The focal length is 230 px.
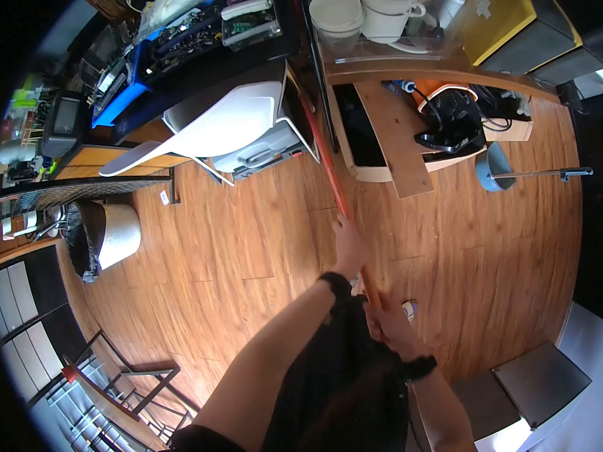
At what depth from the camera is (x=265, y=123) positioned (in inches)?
23.42

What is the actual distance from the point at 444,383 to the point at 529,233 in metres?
1.309

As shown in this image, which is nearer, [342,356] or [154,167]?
[342,356]

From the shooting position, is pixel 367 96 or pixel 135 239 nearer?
pixel 367 96

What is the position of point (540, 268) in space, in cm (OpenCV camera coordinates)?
(151.0, 25.9, 85.8)

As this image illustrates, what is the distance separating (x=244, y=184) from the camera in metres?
1.148

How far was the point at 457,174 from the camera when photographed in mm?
929

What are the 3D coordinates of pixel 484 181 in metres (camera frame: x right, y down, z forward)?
(0.916, -0.244, 0.891)

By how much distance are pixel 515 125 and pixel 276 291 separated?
1446 millimetres

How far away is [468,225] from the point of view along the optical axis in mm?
962

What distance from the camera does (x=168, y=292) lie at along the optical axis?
1349mm

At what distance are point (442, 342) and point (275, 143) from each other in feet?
4.425

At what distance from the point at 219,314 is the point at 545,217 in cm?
216.1

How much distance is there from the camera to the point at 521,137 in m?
0.642

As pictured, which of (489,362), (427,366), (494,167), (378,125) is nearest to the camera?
(427,366)

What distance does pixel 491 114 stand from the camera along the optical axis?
641 mm

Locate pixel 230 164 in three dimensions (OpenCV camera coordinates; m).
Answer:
(-0.298, -0.253, 0.901)

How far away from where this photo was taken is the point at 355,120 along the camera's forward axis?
2.938 feet

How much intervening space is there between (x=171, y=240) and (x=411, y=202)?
137.3 centimetres

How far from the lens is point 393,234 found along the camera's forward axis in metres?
1.037

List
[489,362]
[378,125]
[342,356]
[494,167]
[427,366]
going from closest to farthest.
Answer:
[427,366]
[342,356]
[378,125]
[494,167]
[489,362]

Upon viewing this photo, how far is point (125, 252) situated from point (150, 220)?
351 mm

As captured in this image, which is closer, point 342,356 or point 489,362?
point 342,356
